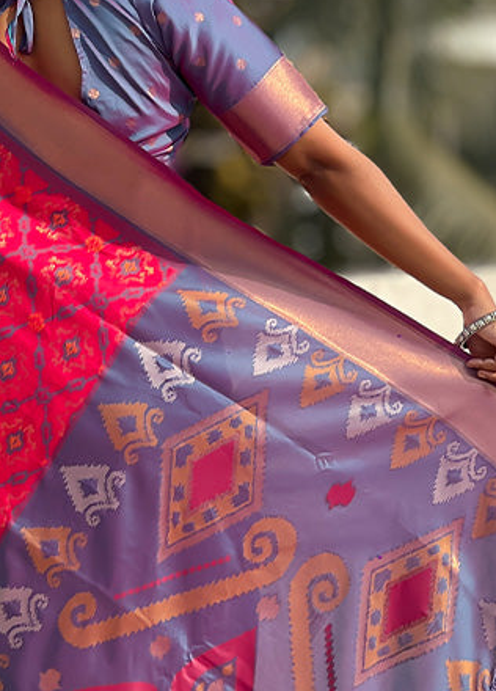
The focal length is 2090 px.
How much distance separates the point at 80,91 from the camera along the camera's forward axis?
286cm

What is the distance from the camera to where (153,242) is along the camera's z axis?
2.84 m

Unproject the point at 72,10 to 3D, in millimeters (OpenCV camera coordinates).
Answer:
(-238, -453, 2852)

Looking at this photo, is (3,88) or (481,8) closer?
(3,88)

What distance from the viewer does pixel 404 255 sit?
2.87m

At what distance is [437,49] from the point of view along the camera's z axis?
564 inches

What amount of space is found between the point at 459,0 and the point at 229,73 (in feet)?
36.3

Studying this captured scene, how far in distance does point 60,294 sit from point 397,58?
10897 mm

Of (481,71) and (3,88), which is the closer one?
(3,88)

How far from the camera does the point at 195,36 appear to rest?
9.16ft

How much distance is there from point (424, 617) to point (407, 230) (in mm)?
528

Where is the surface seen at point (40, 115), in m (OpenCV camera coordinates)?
(-0.28, -0.31, 2.84)

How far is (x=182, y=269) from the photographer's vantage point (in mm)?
2838

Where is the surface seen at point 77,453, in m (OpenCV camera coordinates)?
(-0.23, 0.14, 2.78)

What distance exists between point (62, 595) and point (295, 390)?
0.42 metres

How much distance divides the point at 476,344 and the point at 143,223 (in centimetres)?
49

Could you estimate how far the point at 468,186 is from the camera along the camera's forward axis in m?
13.4

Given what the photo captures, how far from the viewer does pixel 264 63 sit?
2.80m

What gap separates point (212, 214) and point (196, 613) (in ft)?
1.77

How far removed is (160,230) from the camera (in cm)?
284
